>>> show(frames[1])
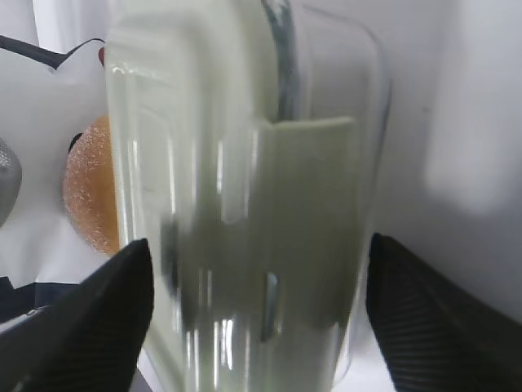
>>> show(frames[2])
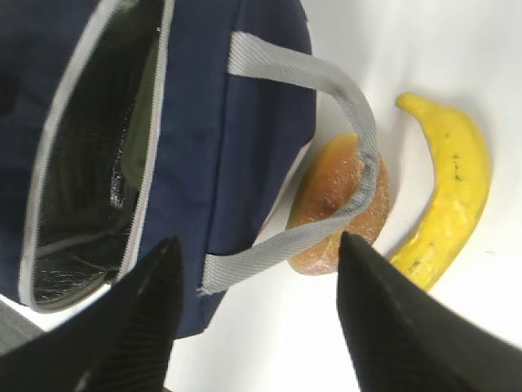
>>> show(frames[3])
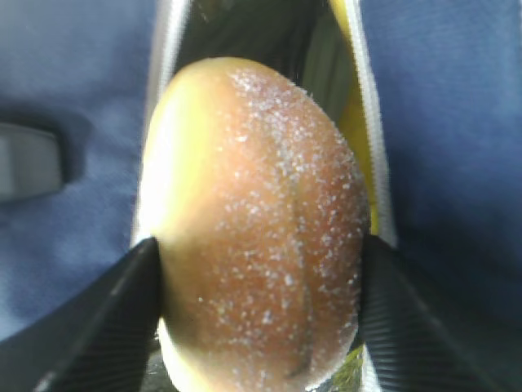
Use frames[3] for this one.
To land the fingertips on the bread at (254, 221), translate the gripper 0.1 centimetres to the left, 2.5 centimetres up and 1.6 centimetres back.
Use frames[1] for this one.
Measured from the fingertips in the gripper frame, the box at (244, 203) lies 0.3 centimetres to the left, 3.5 centimetres up and 2.7 centimetres back.
